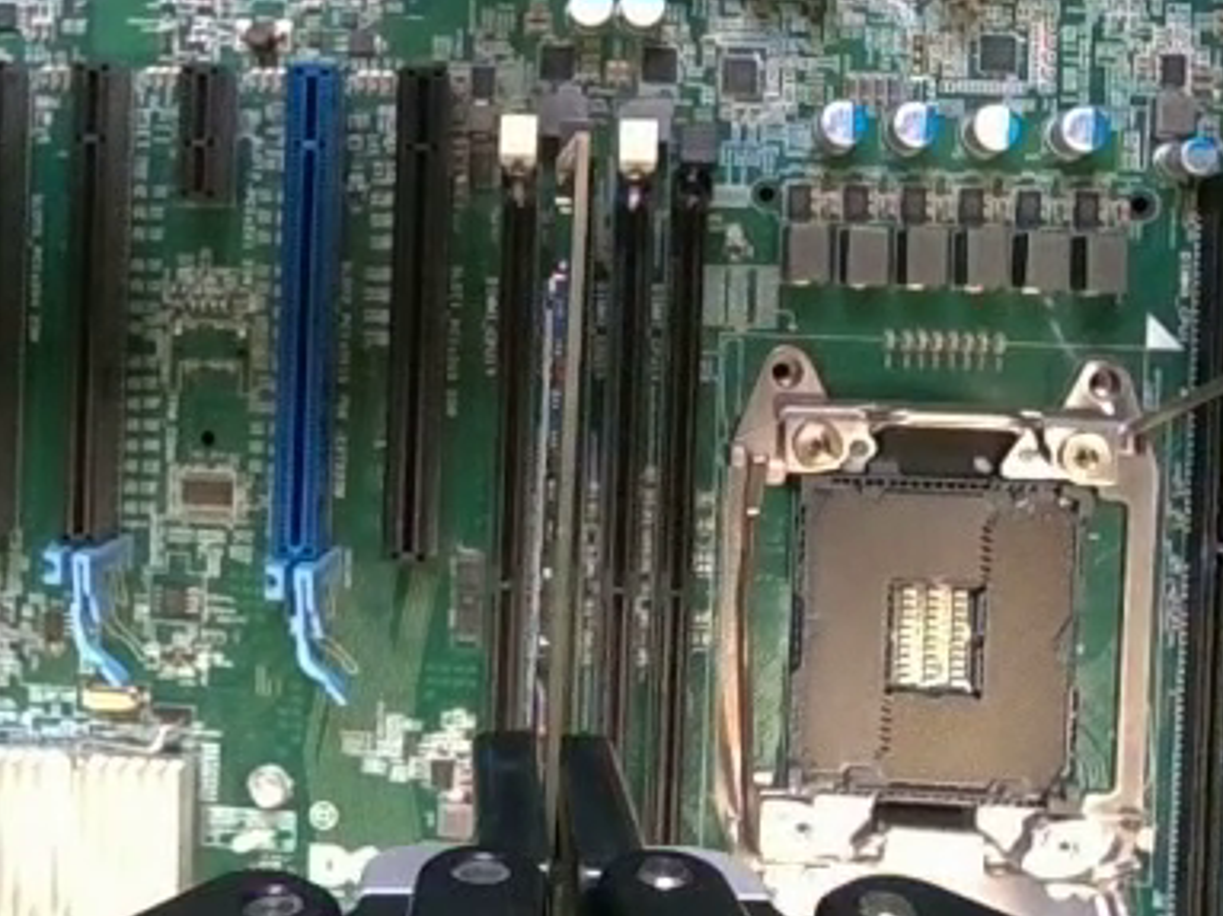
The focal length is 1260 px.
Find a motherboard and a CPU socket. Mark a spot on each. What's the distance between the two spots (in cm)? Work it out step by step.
Motherboard: at (196, 442), depth ≈ 24.1 cm
CPU socket: at (943, 636), depth ≈ 22.8 cm
Gap in the image plane ≈ 14.2 cm
Depth gap = 24.1 - 22.8 = 1.3 cm
Distance = sqrt(gap in the image plane^2 + depth gap^2) = sqrt(14.2^2 + 1.3^2) = 14.3 cm
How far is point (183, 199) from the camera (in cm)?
24.0
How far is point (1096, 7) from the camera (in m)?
0.226
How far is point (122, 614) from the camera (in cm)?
24.2
